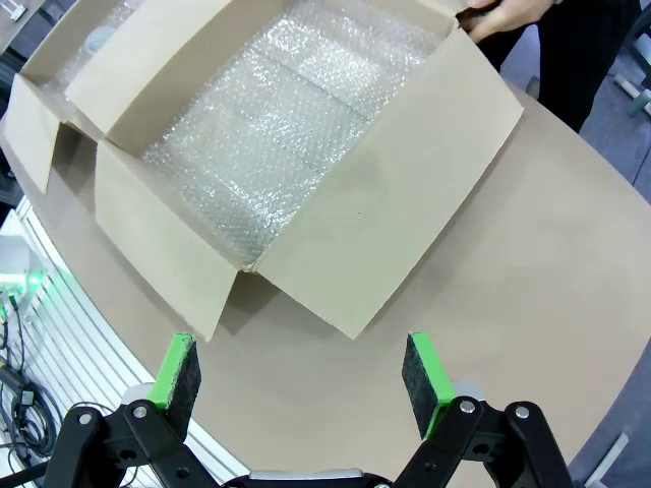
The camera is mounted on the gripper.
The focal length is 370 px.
From where the picture was taken, the point at column 339, row 55 is about 418mm away.
The estimated depth of the point at column 52, row 98 from the camera is 469mm.
The z-distance from the camera to the point at column 195, row 196 is 432mm.
Going straight from the point at column 322, row 24 to the point at column 339, row 55 covers 66mm.
The offset in depth of the point at column 284, row 220 relative to the point at column 173, row 246 is 78mm.
Relative to the camera, the point at column 322, row 24 sits at a depth of 435mm.
The point at column 481, row 155 has a depth from the camera of 385mm.
